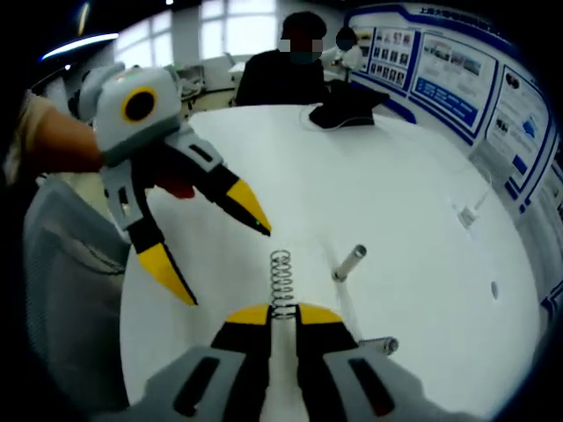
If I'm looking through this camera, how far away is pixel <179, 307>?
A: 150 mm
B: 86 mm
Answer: A
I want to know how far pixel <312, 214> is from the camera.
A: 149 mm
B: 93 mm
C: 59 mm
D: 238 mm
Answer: D
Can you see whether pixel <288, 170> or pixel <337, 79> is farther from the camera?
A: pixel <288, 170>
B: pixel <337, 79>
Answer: B
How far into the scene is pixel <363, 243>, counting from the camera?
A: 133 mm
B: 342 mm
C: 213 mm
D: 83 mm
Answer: C
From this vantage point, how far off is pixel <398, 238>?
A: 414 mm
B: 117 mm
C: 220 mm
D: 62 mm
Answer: C
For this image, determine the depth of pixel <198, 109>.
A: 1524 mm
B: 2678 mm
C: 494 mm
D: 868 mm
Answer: B
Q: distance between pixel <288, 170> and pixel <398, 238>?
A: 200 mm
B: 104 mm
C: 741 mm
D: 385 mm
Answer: A
